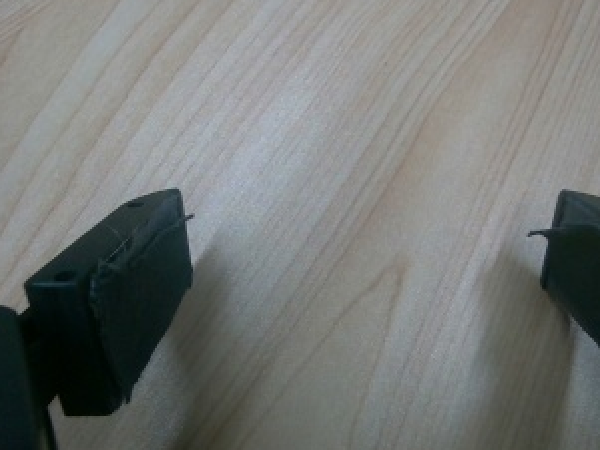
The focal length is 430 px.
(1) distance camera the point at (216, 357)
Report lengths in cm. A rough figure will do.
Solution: Roughly 10 centimeters.
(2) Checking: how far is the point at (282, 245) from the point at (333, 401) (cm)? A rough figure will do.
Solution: Roughly 4 centimeters.
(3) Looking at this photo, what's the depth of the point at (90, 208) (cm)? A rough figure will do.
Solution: Around 11 centimeters.
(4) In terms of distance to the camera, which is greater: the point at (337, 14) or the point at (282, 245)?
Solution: The point at (337, 14), by depth.
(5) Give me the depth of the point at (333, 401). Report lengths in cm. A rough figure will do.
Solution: Depth: 9 centimeters.
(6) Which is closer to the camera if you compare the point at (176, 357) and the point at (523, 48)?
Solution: The point at (176, 357) is closer.
